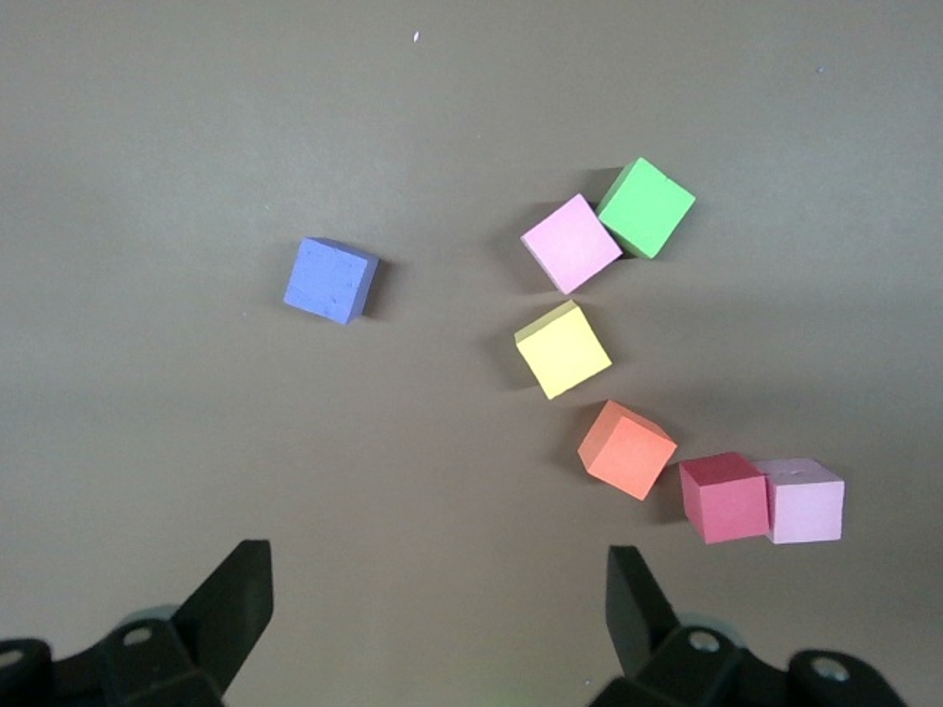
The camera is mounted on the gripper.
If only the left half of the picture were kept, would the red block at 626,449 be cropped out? Yes.
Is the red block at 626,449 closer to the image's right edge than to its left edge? Yes.
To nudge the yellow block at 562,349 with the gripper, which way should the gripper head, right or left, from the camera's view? Right.
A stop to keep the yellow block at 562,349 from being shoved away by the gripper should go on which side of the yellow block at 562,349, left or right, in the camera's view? Right.
